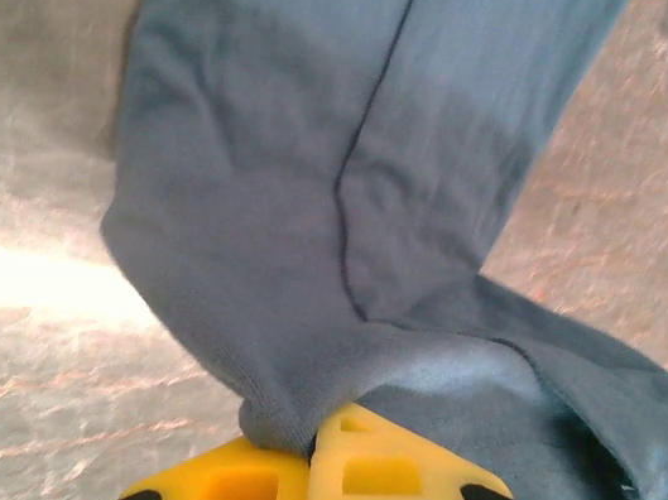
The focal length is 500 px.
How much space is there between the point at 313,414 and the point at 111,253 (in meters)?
0.112

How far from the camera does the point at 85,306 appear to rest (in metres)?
0.169

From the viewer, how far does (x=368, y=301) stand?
0.761 feet

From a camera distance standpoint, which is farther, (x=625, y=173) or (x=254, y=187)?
(x=625, y=173)

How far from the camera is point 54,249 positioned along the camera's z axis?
15.6cm

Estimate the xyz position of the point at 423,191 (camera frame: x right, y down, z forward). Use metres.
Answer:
(0.042, -0.027, 0.234)

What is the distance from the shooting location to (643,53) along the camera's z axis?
0.288 meters

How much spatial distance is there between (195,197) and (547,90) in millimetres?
188

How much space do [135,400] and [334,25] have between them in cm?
16.4

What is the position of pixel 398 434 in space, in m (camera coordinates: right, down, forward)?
(0.010, 0.029, 0.079)

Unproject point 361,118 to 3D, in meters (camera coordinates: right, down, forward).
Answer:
(0.011, -0.053, 0.202)

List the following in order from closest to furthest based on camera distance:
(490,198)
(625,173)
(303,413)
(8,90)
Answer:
1. (303,413)
2. (8,90)
3. (490,198)
4. (625,173)

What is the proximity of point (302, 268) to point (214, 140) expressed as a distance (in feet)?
0.214

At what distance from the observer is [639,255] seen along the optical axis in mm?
393

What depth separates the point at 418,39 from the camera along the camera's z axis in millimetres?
201

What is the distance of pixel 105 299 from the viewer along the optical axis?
0.172m

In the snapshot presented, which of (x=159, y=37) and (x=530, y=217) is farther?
(x=530, y=217)

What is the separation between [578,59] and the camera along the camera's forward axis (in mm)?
258

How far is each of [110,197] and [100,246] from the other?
0.018m

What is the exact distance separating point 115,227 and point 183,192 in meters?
0.025

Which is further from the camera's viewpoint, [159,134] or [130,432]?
[130,432]

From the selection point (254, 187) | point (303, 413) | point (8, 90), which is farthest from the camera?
point (254, 187)

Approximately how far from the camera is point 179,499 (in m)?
0.062
